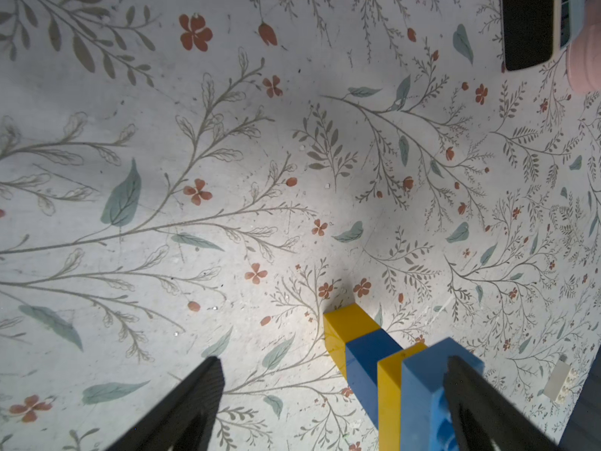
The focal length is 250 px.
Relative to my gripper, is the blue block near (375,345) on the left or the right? right
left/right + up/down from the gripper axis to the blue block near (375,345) 3.0 cm to the right / 5.8 cm down
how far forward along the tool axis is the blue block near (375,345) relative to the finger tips 5.7 cm
